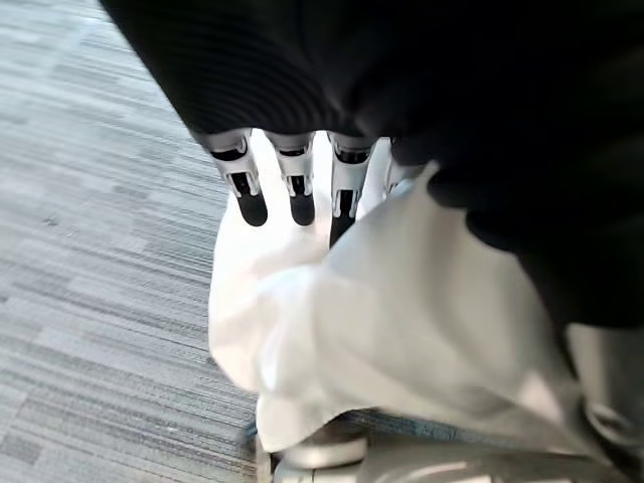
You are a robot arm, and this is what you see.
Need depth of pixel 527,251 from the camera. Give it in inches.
Looks like 2.8 in.
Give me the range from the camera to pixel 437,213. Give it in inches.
Its depth is about 3.8 in.
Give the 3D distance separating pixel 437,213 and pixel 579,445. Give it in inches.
I get 3.3 in.
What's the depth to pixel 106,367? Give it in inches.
20.9 in from the camera.
